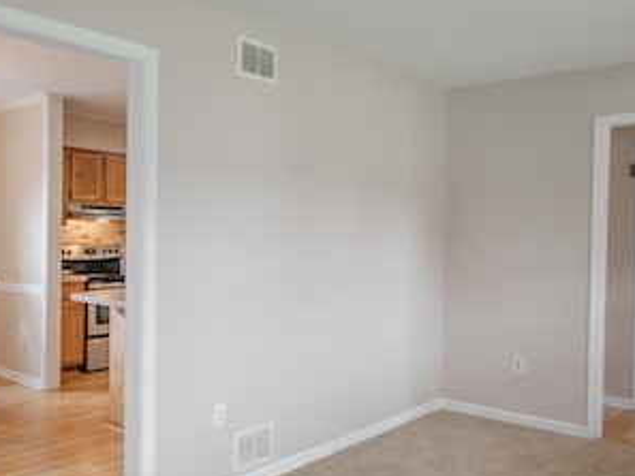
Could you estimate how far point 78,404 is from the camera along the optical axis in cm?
505

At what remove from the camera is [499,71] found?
4.63 metres

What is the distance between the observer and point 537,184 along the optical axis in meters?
4.75

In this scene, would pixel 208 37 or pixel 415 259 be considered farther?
pixel 415 259

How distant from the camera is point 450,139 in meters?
5.18

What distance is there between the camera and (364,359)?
437 cm

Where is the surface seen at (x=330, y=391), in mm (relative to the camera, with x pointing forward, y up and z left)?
(4077, -985, -72)

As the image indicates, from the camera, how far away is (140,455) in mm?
2904

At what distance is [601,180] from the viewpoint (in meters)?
4.49

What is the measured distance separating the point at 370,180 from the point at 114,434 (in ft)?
8.24

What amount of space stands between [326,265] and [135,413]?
5.11 feet

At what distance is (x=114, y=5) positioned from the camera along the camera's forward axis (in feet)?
9.00

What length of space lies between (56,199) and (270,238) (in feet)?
9.16

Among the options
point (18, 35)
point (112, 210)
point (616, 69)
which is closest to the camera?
point (18, 35)

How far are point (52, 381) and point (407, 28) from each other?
4.19 m

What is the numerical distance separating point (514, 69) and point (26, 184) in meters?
4.29

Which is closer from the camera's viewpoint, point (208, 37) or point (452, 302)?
point (208, 37)

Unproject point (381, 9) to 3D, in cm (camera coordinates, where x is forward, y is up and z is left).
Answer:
(340, 123, -34)

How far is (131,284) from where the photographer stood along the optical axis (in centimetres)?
293

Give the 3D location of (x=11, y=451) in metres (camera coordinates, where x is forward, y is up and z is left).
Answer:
(3.93, -1.36, 1.95)

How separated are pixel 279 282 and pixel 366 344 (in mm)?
1035

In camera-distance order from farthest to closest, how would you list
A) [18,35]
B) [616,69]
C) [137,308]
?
1. [616,69]
2. [137,308]
3. [18,35]

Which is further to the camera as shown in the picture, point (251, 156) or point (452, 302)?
point (452, 302)
